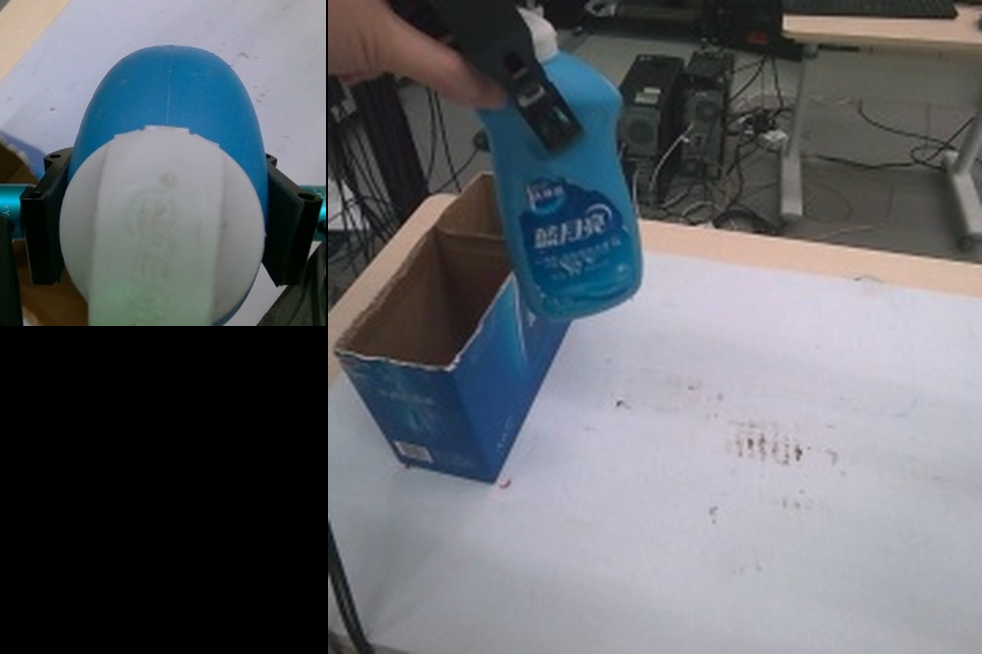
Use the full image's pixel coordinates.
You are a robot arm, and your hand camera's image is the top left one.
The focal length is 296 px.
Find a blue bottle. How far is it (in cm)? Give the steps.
Location: (169, 89)
Opposite edges: (70, 185), (266, 185)
Size in pixels = 266 − 70 = 196 px
True size ≈ 5.4 cm
Depth = focal length × true size ÷ size in pixels = 296 × 5.4 ÷ 196 = 8.2 cm
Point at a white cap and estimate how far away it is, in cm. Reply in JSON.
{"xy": [162, 224], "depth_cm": 5.8}
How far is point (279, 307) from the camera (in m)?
0.433
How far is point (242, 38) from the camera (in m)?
0.436
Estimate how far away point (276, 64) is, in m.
0.429
